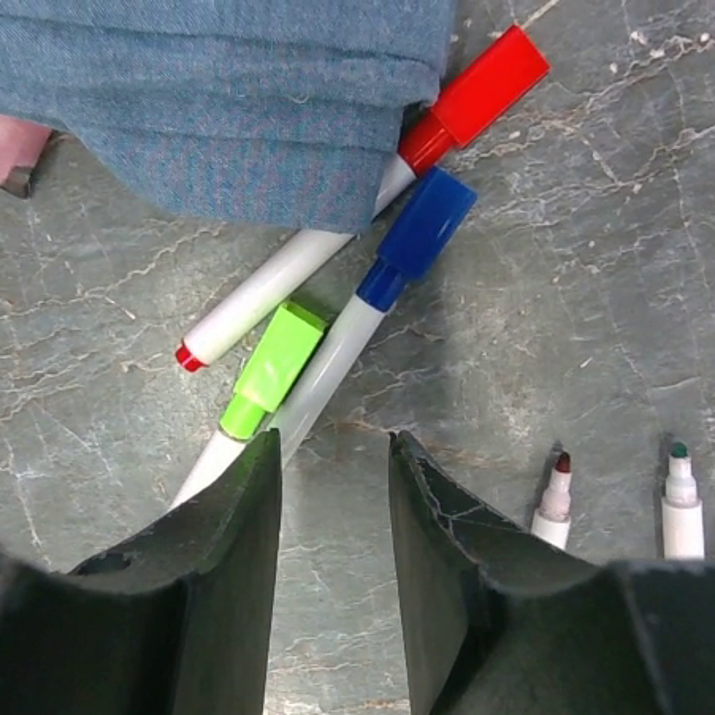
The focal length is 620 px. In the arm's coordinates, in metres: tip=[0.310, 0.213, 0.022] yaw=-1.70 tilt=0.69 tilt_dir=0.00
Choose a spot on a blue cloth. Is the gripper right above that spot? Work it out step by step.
Blue cloth: at (232, 110)
Where the gripper would land: (339, 438)
Gap right in the picture: about -0.018 m
Gap up in the picture: about 0.073 m
Picture right, in the arm's axes = (cos(yaw), sin(yaw)) = (cos(-1.70), sin(-1.70)) = (-0.129, -0.992)
Picture up, in the arm's axes = (-sin(yaw), cos(yaw)) = (0.992, -0.129)
Move = gap right * picture right + gap up * picture up = -0.018 * (-0.129, -0.992) + 0.073 * (0.992, -0.129) = (0.075, 0.008) m
Goal = tip + move = (0.310, 0.213) + (0.075, 0.008) = (0.385, 0.221) m
Length of the move = sqrt(0.075^2 + 0.008^2) = 0.075 m
Lined up (within 0.02 m)? 0.075 >= 0.02, so no
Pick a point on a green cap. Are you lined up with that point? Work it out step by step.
Green cap: at (295, 332)
Where the gripper would land: (339, 438)
Gap right in the picture: about -0.009 m
Gap up in the picture: about 0.029 m
Picture right, in the arm's axes = (cos(yaw), sin(yaw)) = (cos(-1.70), sin(-1.70)) = (-0.129, -0.992)
Picture up, in the arm's axes = (-sin(yaw), cos(yaw)) = (0.992, -0.129)
Move = gap right * picture right + gap up * picture up = -0.009 * (-0.129, -0.992) + 0.029 * (0.992, -0.129) = (0.030, 0.005) m
Goal = tip + move = (0.310, 0.213) + (0.030, 0.005) = (0.340, 0.218) m
Length of the move = sqrt(0.030^2 + 0.005^2) = 0.030 m
Lined up (within 0.02 m)? 0.030 >= 0.02, so no
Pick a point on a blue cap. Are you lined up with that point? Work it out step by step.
Blue cap: at (443, 202)
Where the gripper would land: (339, 438)
Gap right in the picture: about 0.024 m
Gap up in the picture: about 0.058 m
Picture right, in the arm's axes = (cos(yaw), sin(yaw)) = (cos(-1.70), sin(-1.70)) = (-0.129, -0.992)
Picture up, in the arm's axes = (-sin(yaw), cos(yaw)) = (0.992, -0.129)
Move = gap right * picture right + gap up * picture up = 0.024 * (-0.129, -0.992) + 0.058 * (0.992, -0.129) = (0.054, -0.031) m
Goal = tip + move = (0.310, 0.213) + (0.054, -0.031) = (0.364, 0.182) m
Length of the move = sqrt(0.054^2 + (-0.031)^2) = 0.062 m
Lined up (within 0.02 m)? 0.062 >= 0.02, so no
